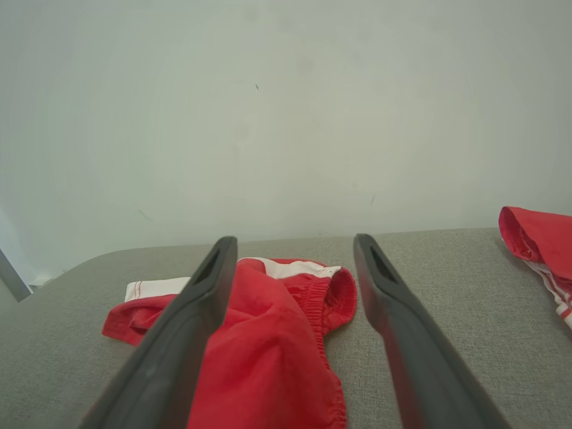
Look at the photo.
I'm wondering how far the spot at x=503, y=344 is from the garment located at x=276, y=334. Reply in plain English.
Straight-line distance, the garment located at x=276, y=334 to the spot at x=503, y=344: 17.8cm.
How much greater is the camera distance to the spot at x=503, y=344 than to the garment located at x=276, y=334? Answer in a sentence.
The additional distance from the camera to the spot at x=503, y=344, beyond the garment located at x=276, y=334, is 4.6cm.
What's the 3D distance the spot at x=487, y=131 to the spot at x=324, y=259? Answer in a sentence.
Between the spot at x=487, y=131 and the spot at x=324, y=259, the distance is 34.1cm.
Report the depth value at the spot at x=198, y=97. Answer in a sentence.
Seen from the camera, the spot at x=198, y=97 lies at a depth of 58.3cm.
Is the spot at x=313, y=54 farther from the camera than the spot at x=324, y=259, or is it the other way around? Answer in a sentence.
Depth comparison of the spot at x=313, y=54 and the spot at x=324, y=259: the farther is the spot at x=313, y=54.
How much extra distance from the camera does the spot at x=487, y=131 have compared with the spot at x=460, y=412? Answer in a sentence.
Taking the spot at x=460, y=412 as the reference, the spot at x=487, y=131 is farther away by 39.3cm.
